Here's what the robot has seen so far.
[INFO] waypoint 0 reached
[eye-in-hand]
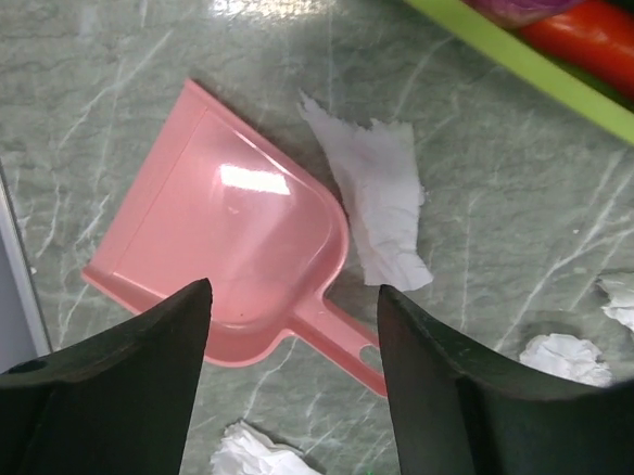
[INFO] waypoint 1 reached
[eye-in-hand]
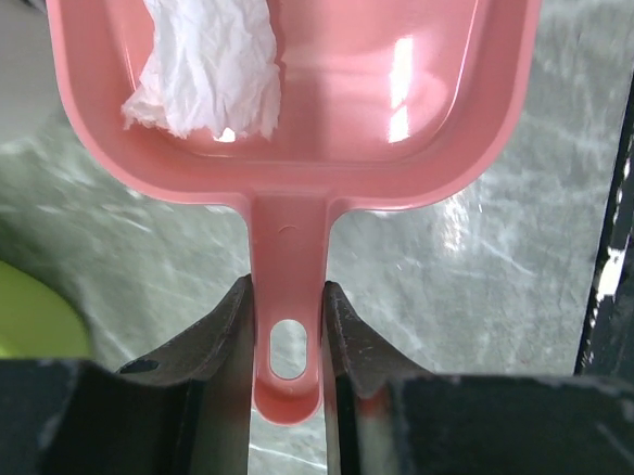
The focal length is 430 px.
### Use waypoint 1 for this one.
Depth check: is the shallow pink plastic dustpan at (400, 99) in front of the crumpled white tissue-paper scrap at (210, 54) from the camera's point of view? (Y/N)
N

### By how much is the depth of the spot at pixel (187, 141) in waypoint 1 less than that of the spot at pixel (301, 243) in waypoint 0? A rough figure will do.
0.12 m

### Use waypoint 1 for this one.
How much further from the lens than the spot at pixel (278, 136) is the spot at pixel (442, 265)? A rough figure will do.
Roughly 0.08 m

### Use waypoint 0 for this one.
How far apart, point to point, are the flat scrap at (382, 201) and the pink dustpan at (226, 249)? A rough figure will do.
Roughly 0.10 m

